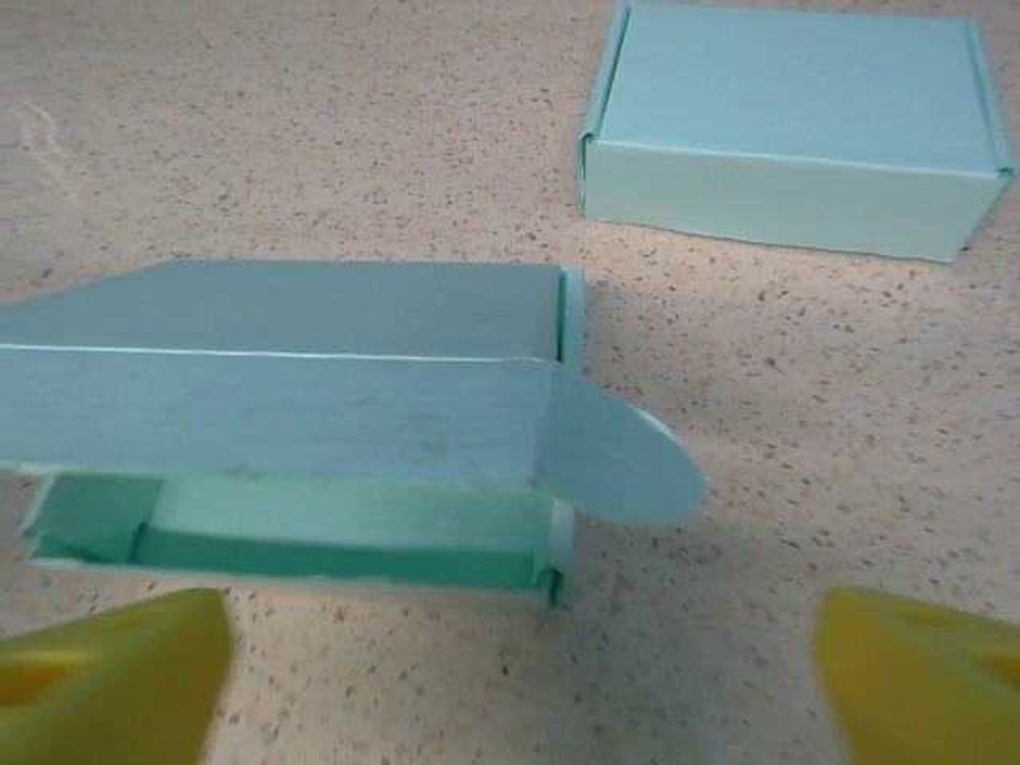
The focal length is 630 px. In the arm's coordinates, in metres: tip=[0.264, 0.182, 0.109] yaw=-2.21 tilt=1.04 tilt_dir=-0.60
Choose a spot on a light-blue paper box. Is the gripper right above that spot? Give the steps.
Light-blue paper box: pixel (826, 131)
Spot straight below the gripper: (546, 704)
Error right in the picture ≈ 0.113 m
Error up in the picture ≈ 0.185 m
Picture right, in the arm's axes = (cos(yaw), sin(yaw)) = (cos(-2.21), sin(-2.21)) = (-0.597, -0.803)
Picture up, in the arm's axes = (-sin(yaw), cos(yaw)) = (0.803, -0.597)
Move = error right × picture right + error up × picture up = 0.113 × (-0.597, -0.803) + 0.185 × (0.803, -0.597) = (0.081, -0.201) m
Goal = tip + move = (0.264, 0.182) + (0.081, -0.201) = (0.345, -0.019) m
Distance to move = √(0.081² + (-0.201)²) = 0.217 m
Lined up (within 0.02 m)? 0.217 ≥ 0.02, so no
